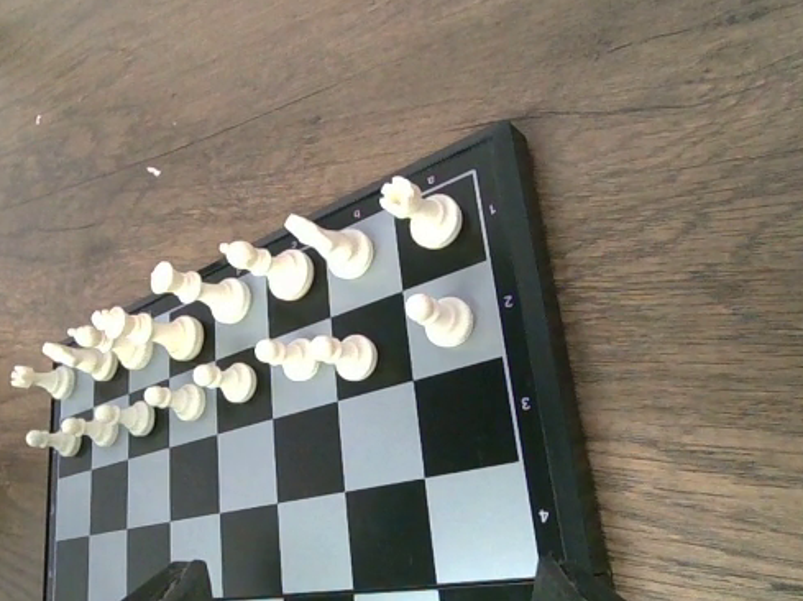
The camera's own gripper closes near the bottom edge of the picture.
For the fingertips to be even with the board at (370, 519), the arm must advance 97 mm.
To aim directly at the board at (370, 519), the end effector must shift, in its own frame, down.
